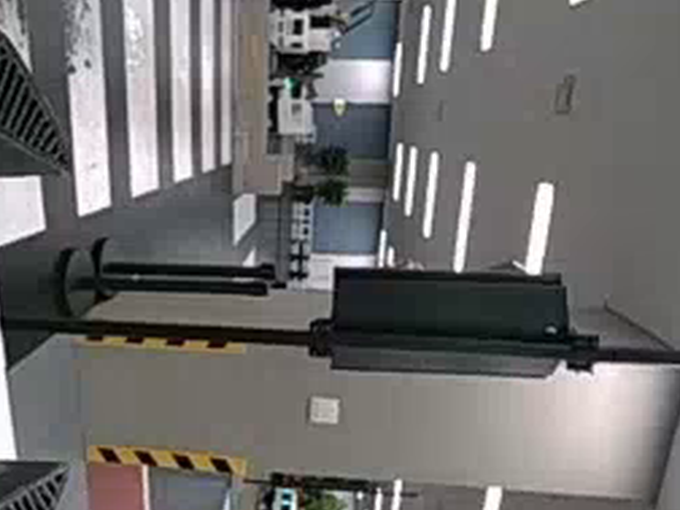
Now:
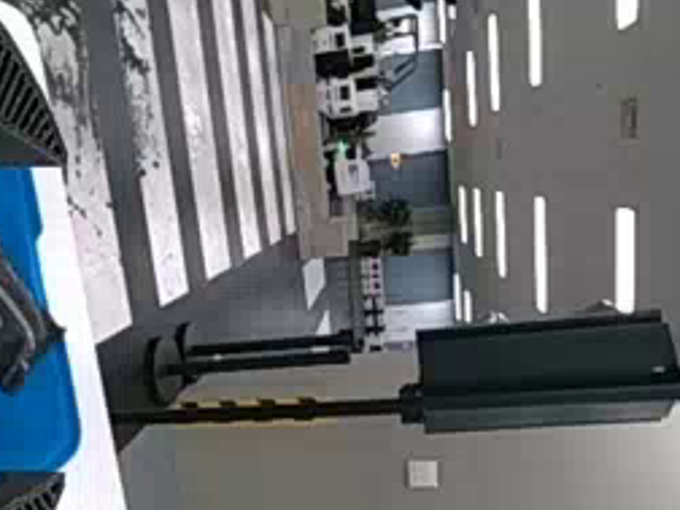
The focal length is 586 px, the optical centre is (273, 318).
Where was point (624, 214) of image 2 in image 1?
[545, 189]
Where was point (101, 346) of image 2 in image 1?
[5, 248]
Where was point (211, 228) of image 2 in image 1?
[142, 144]
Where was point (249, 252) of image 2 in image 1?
[180, 176]
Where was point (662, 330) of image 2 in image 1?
[560, 293]
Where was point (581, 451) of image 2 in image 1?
[472, 402]
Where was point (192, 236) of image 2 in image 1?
[121, 149]
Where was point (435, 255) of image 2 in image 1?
[367, 208]
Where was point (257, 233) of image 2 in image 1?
[190, 158]
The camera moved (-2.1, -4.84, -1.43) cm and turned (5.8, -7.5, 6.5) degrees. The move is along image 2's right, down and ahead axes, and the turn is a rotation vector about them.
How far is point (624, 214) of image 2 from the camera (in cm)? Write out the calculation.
In image 1: (545, 189)
Lens distortion: small
With the camera's turn undone = (545, 189) rotated by (-5.8, 7.5, -6.5) degrees = (623, 207)
Shift in y = 207 - 214 = -7 px, too small to triangulate
Estimated depth ≈ 396.6 cm
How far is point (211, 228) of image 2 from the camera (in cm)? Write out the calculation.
In image 1: (142, 144)
Lens distortion: small
With the camera's turn undone = (142, 144) rotated by (-5.8, 7.5, -6.5) degrees = (208, 221)
Shift in y = 221 - 228 = -7 px, too small to triangulate
Estimated depth ≈ 366.9 cm
